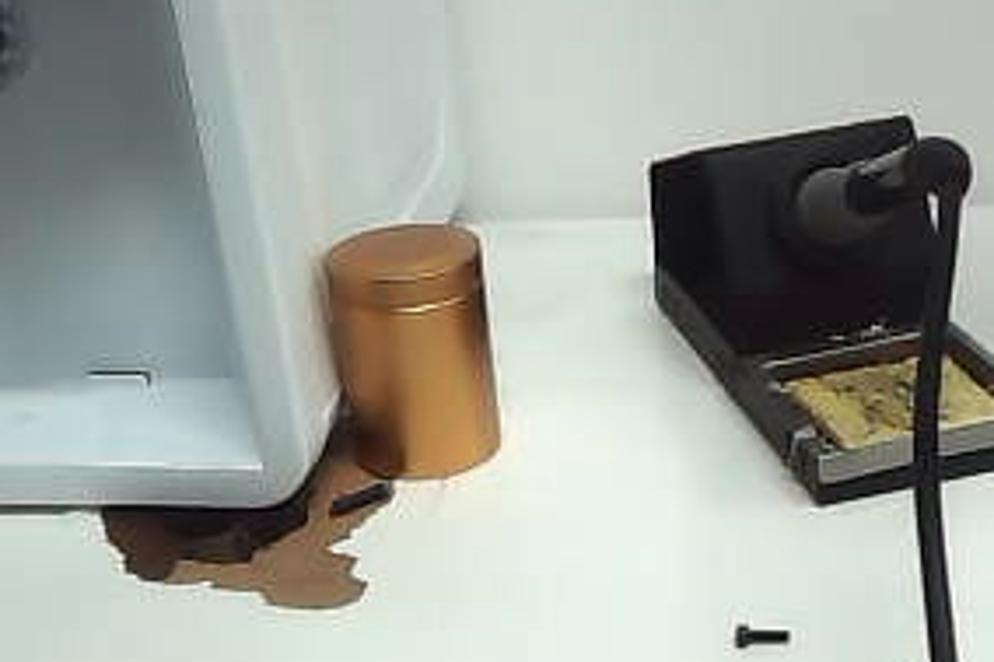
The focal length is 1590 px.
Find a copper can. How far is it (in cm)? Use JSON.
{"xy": [411, 341], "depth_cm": 45.6}
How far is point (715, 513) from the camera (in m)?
0.447
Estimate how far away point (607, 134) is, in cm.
67.7
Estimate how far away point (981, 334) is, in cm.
54.7
